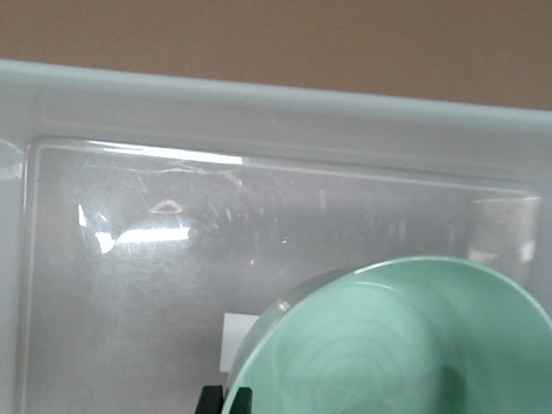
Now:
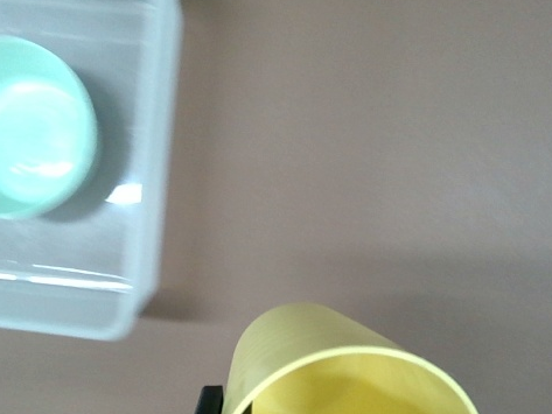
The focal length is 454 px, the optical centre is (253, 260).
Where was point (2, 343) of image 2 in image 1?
out of view
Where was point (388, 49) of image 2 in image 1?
out of view
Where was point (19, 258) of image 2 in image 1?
out of view
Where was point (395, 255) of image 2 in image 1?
out of view
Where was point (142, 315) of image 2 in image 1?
out of view
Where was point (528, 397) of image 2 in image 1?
out of view
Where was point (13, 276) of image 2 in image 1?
out of view
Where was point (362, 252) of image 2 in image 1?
out of view
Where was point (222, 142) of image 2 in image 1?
out of view
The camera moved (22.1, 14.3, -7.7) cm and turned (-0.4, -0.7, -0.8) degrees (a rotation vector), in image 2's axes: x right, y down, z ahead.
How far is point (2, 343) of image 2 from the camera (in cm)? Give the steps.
Same point in image 1: out of view, so can't triangulate
Estimated depth ≈ 36.1 cm
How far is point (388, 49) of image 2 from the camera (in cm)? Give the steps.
Same point in image 1: out of view, so can't triangulate
Estimated depth ≈ 33.7 cm
